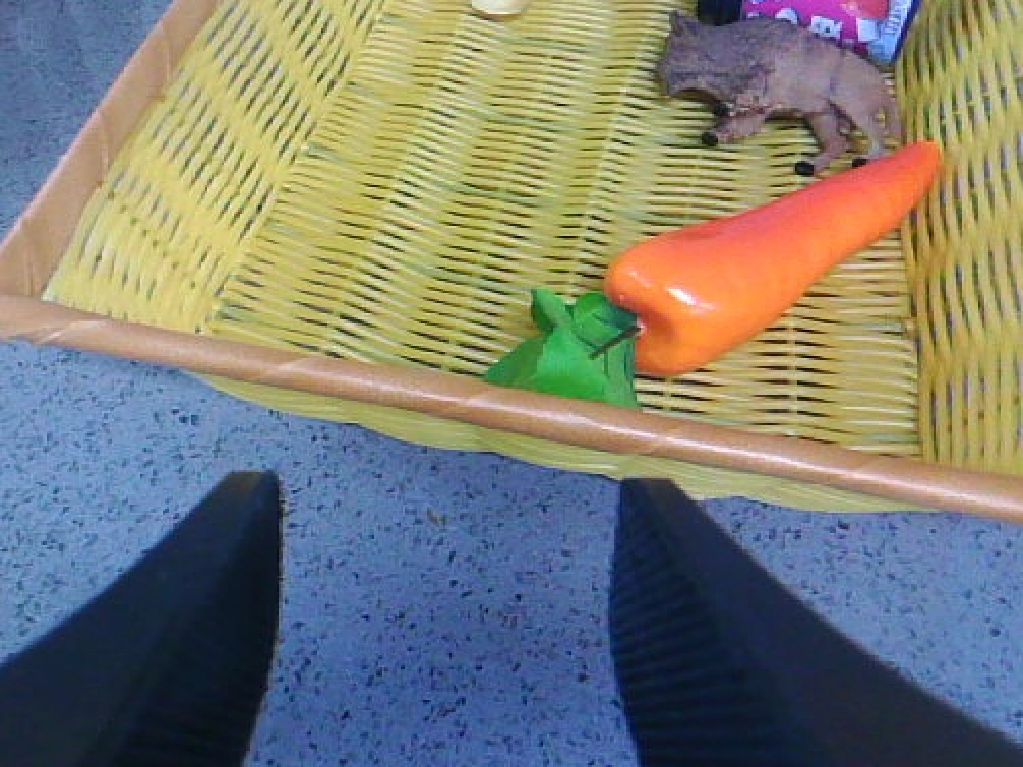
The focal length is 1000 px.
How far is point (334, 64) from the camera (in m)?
0.391
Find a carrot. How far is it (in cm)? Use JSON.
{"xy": [706, 285], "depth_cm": 28.7}
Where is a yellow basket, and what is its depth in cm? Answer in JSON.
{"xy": [314, 204], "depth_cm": 35.5}
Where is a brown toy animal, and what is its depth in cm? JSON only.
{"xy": [765, 68], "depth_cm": 36.2}
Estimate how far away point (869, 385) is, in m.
0.301
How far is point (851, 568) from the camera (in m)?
0.280
